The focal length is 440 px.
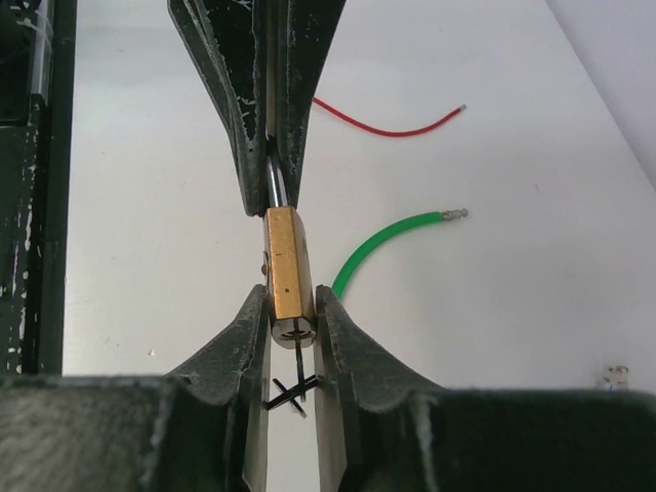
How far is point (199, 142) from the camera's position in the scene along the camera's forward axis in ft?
1.526

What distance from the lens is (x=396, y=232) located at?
466 millimetres

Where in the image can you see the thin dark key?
[300, 365]

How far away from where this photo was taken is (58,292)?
0.370m

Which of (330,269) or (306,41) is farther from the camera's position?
(330,269)

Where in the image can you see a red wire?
(386, 133)

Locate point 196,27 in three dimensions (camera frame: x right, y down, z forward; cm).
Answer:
(-3.9, -6.4, 12.6)

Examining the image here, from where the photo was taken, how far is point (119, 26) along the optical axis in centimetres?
50.9

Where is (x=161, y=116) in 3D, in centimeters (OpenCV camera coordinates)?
(-18.2, -14.1, 46.9)

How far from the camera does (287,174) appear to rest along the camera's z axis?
0.434 feet

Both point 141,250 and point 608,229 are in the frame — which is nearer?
point 141,250

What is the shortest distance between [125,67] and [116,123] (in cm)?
8.1

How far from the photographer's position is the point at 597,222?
0.540 m

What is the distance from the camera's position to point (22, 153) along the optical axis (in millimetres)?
410

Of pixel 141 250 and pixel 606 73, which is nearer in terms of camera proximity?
pixel 141 250

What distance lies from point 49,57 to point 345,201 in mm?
369

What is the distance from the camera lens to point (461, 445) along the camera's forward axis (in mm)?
32

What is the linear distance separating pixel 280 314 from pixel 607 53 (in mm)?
733

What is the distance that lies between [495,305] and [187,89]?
1.341ft
